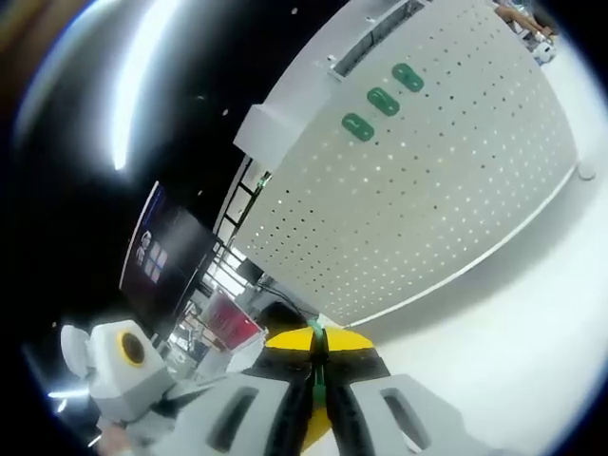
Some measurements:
Which is nearer to us in this shot, the spot at [449, 271] or the spot at [254, 387]?

Pretty sure it's the spot at [254, 387].

Kindly provide the distance between the spot at [449, 271] and the spot at [417, 95]. In inches, please.

11.8 inches or so.

Let me know the depth of the spot at [311, 82]. In inches, please.

Roughly 84.6 inches from the viewpoint.

Which of the spot at [389, 292] or the spot at [417, 95] is the shorter distance from the camera?

The spot at [417, 95] is nearer the lens.

Find the difference in distance from the camera, the spot at [481, 305] versus the spot at [443, 84]. In inches, please.

Approximately 2.2 inches.

